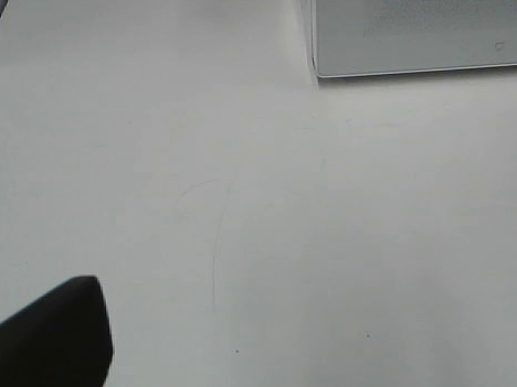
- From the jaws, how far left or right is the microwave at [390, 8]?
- My estimate is 6.3 centimeters right.
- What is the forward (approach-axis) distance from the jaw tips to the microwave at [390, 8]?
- 40.5 centimeters.
